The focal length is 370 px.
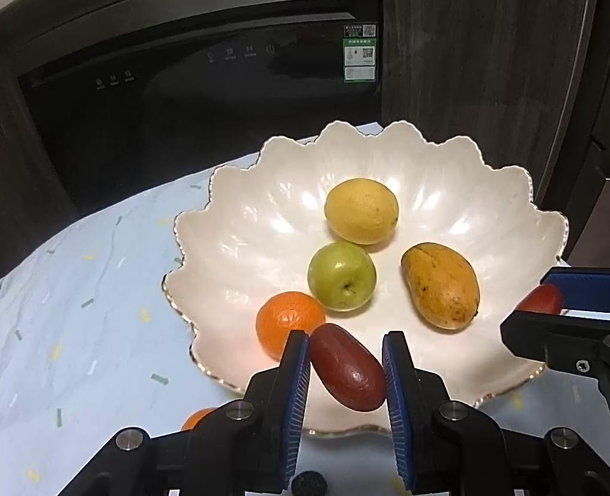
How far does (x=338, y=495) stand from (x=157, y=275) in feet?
0.780

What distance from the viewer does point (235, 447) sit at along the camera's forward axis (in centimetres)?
6.9

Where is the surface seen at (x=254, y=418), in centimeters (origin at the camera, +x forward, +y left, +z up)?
(7.7, 1.2, -3.8)

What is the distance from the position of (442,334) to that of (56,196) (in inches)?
27.92

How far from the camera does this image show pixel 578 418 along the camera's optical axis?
0.180 m

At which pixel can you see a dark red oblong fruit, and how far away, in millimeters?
(347, 375), 105 millimeters

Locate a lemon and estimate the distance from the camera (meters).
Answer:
(361, 211), 0.276 meters

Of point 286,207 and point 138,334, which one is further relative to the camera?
point 286,207

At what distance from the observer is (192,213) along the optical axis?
10.86 inches

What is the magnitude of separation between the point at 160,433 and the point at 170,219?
0.221 m

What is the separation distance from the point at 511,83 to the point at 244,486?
0.580 meters

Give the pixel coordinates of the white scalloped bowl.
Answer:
(242, 224)

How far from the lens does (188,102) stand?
0.498 metres

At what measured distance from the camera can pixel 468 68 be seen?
44.3 cm

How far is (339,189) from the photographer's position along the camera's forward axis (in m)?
0.289

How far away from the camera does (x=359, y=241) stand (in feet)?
0.954

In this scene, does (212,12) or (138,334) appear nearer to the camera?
(138,334)

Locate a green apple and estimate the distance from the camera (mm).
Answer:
(341, 275), 241 mm

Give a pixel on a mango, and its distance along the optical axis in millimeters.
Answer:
(440,284), 230 millimeters

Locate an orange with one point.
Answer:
(287, 320)

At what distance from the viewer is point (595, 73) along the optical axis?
0.386 metres

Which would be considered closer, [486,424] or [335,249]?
[486,424]

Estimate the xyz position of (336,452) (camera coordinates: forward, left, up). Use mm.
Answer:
(202, -17, -126)
